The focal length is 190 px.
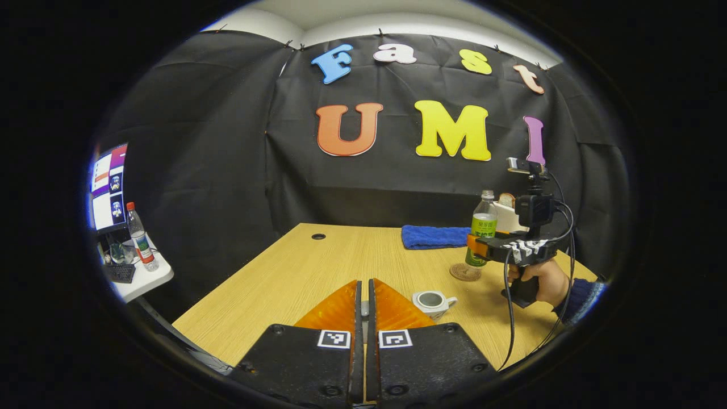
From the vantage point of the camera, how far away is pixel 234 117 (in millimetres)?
576

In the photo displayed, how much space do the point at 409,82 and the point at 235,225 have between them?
3.689 feet

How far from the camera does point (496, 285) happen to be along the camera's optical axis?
1.083 ft

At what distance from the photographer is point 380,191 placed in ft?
2.50

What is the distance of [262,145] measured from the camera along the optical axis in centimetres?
76.2

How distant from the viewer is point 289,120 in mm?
763

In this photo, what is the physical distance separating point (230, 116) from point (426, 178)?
944 millimetres

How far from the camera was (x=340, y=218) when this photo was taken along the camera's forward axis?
32.31 inches

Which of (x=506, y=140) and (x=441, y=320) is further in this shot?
(x=506, y=140)

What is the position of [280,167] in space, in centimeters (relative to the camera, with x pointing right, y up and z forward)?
(-41.0, 23.1, 81.8)

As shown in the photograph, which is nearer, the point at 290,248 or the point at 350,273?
the point at 350,273

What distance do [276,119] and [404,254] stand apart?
922 millimetres

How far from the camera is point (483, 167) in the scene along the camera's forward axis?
25.78 inches

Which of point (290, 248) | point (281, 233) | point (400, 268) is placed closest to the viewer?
point (400, 268)

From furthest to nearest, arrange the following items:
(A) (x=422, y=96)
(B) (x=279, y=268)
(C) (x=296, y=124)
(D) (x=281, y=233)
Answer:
(D) (x=281, y=233) > (C) (x=296, y=124) > (A) (x=422, y=96) > (B) (x=279, y=268)

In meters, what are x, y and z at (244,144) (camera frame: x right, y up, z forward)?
(-0.554, 0.337, 0.668)

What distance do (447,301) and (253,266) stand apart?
47.1cm

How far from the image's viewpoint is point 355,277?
16.40 inches

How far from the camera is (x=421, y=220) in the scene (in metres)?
0.76

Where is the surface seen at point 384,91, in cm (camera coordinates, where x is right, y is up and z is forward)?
(10.4, 63.7, 70.4)

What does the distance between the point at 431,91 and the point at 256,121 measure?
869mm

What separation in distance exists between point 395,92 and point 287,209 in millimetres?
847
